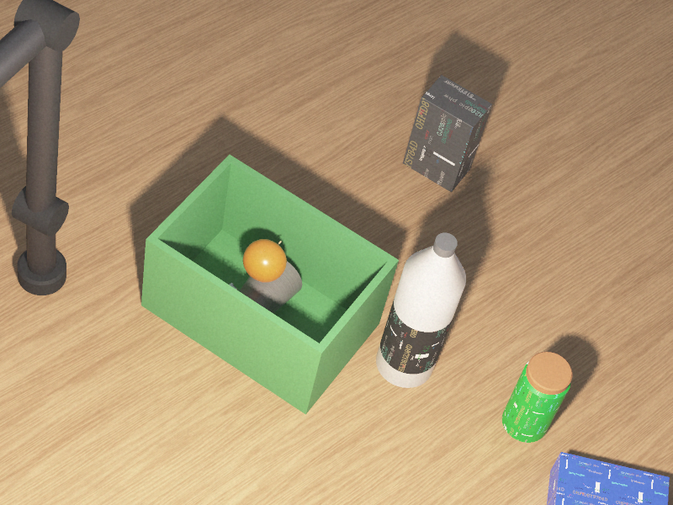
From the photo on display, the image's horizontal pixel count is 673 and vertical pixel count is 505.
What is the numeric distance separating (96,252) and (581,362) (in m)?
0.760

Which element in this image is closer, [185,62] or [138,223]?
[138,223]

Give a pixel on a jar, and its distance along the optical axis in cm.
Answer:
(537, 396), 210.7 cm

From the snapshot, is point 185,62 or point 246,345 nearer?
point 246,345

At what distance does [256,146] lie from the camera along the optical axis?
97.03 inches

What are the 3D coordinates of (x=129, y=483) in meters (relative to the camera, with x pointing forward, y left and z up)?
(2.086, 0.287, -0.319)

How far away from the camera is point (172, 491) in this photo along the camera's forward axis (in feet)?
6.852

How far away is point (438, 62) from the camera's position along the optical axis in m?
2.633

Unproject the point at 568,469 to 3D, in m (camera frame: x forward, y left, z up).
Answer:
(2.128, -0.327, -0.305)

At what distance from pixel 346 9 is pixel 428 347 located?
2.558ft

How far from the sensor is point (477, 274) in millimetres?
2379

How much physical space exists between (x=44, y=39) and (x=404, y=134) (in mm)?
841

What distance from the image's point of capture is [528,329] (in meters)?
2.332

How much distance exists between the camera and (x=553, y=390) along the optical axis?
6.863 ft

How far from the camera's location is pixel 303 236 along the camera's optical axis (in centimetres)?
224.0

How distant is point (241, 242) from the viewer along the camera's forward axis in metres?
2.345

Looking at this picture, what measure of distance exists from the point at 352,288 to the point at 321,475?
0.291 meters

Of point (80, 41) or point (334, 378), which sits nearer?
point (334, 378)
